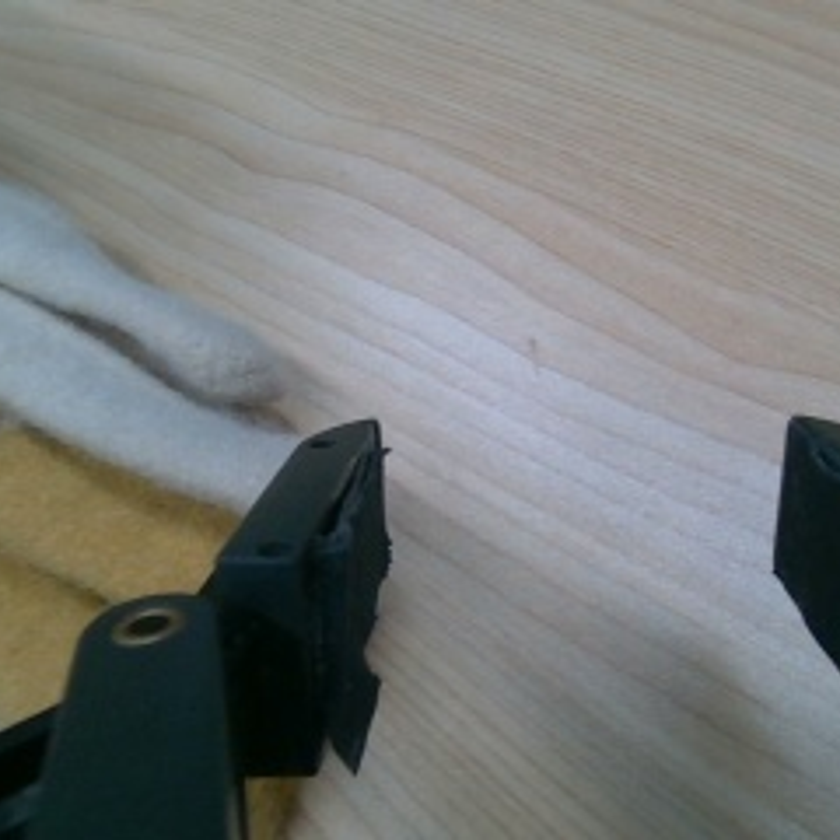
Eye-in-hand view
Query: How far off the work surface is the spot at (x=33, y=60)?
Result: 0.000 metres.
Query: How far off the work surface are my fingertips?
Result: 0.030 metres.
